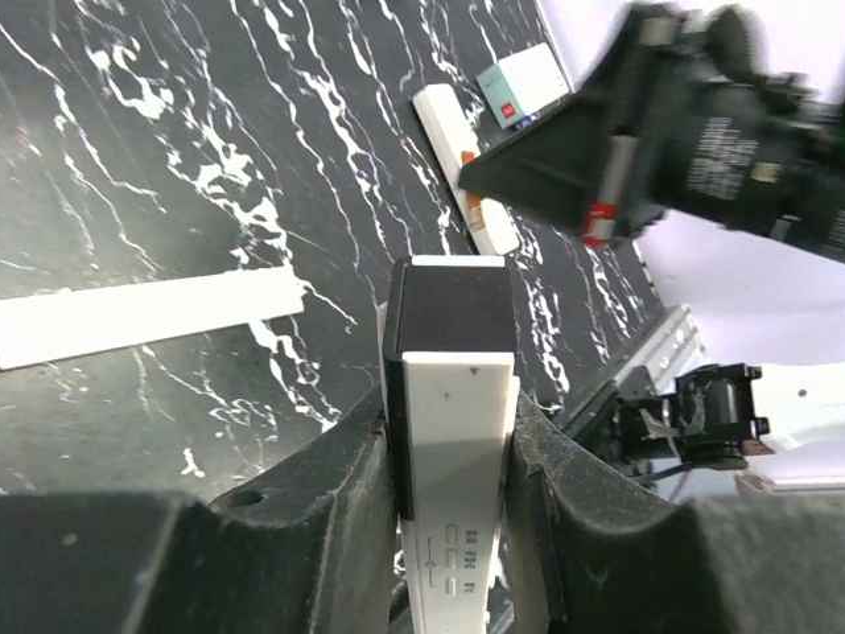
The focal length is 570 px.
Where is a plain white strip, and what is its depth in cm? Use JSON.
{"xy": [67, 324], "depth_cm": 25.6}
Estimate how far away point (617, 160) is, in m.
0.24
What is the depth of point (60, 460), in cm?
24.3
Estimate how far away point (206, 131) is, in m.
0.33
